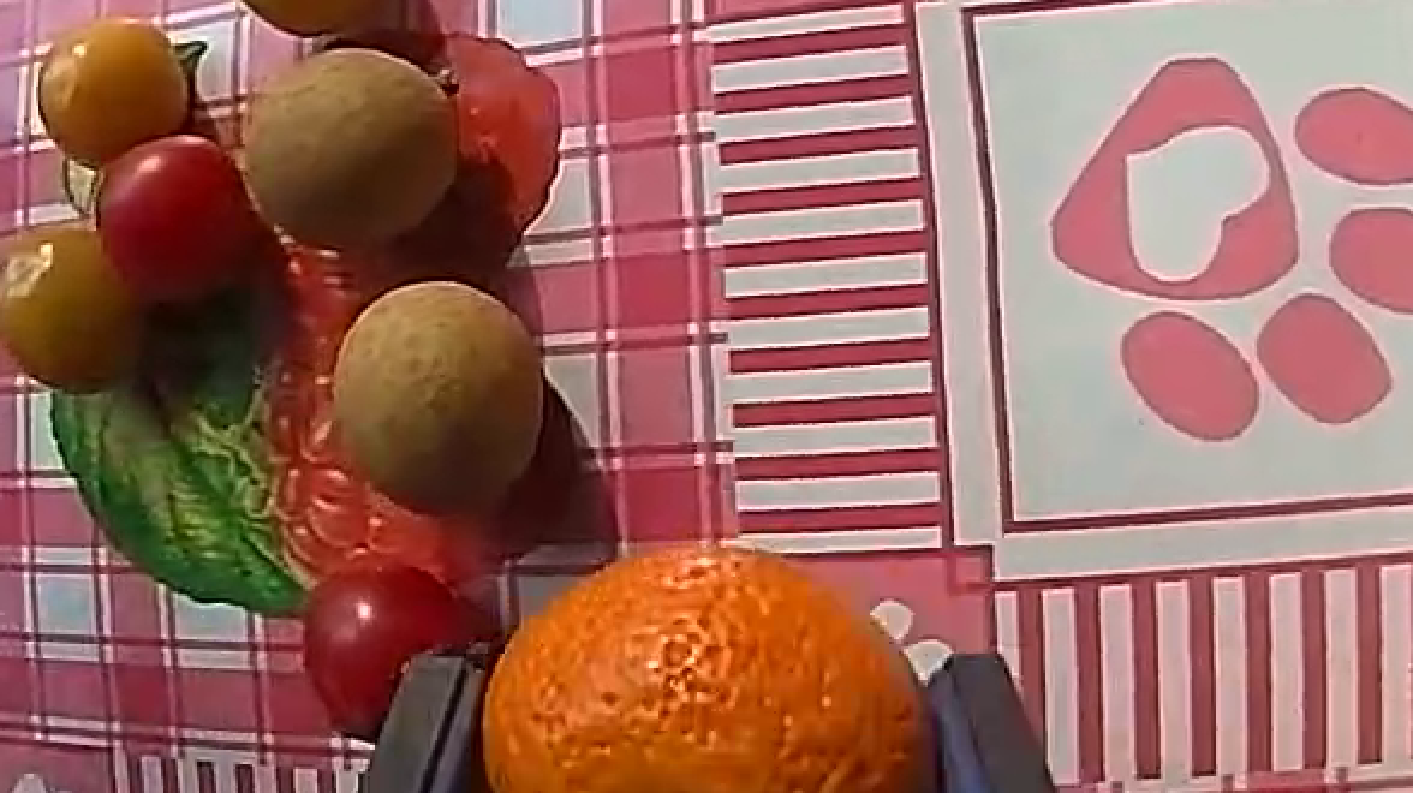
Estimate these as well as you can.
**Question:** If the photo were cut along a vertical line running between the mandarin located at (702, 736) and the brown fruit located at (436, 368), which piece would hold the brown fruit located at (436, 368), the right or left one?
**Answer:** left

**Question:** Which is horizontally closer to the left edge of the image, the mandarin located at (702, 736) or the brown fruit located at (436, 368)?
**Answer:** the brown fruit

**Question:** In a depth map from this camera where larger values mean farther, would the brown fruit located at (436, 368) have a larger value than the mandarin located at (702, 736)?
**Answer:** yes

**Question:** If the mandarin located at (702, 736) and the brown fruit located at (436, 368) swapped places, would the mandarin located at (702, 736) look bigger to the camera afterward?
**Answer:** no

